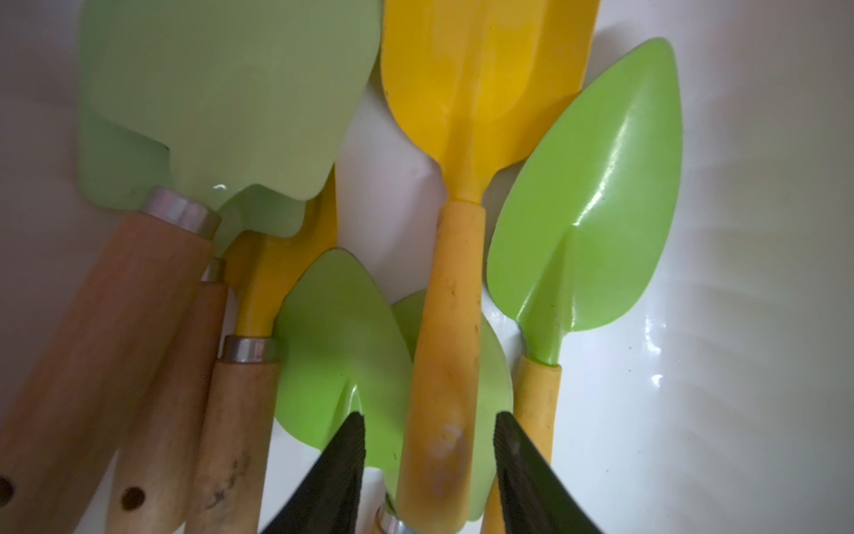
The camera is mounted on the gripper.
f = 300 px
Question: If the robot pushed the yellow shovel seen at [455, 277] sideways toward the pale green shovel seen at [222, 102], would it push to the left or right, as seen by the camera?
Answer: left

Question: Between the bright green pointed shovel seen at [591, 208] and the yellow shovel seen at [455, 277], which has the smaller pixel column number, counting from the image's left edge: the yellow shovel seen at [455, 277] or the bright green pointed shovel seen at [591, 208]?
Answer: the yellow shovel

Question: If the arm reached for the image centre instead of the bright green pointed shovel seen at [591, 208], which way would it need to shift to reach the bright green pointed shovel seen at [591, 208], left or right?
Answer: right

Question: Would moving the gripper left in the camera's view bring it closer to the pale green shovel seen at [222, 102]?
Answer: yes

